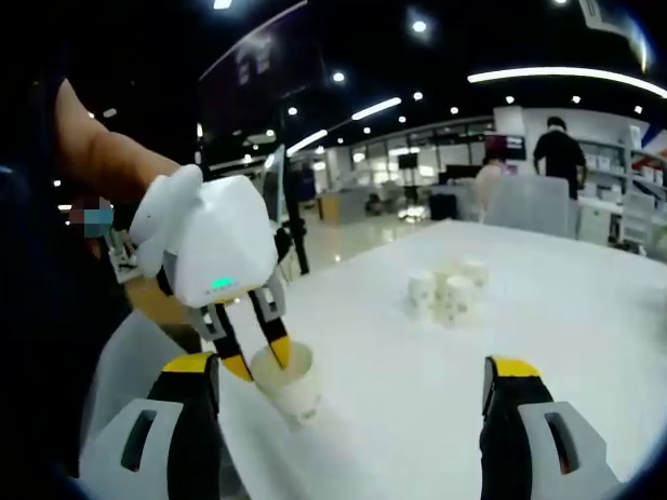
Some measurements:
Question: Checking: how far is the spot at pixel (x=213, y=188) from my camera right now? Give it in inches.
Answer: 4.3 inches

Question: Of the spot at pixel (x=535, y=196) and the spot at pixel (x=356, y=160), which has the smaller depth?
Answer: the spot at pixel (x=535, y=196)

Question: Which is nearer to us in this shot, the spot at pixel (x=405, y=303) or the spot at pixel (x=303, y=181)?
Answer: the spot at pixel (x=405, y=303)

